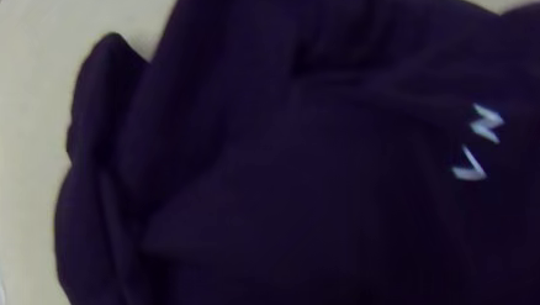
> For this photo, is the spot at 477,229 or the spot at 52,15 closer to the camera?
Pretty sure it's the spot at 477,229.
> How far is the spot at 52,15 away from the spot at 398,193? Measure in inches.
Approximately 13.8 inches.
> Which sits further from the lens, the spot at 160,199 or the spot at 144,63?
The spot at 144,63 is the farther one.
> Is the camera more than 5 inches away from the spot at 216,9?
yes
